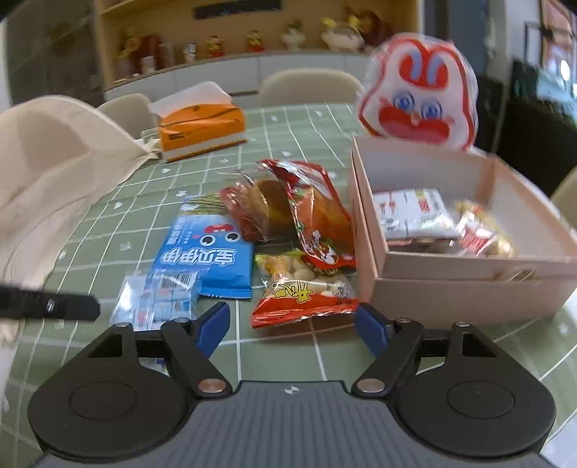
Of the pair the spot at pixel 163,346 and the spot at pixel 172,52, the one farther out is the spot at pixel 172,52.
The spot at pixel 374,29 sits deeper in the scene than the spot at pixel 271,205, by 91 centimetres.
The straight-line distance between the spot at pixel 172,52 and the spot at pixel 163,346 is 159 centimetres.
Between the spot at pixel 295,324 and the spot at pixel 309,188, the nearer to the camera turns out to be the spot at pixel 295,324.
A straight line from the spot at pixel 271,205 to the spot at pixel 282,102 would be 73 centimetres long.
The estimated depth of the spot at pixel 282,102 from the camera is 81 centimetres.
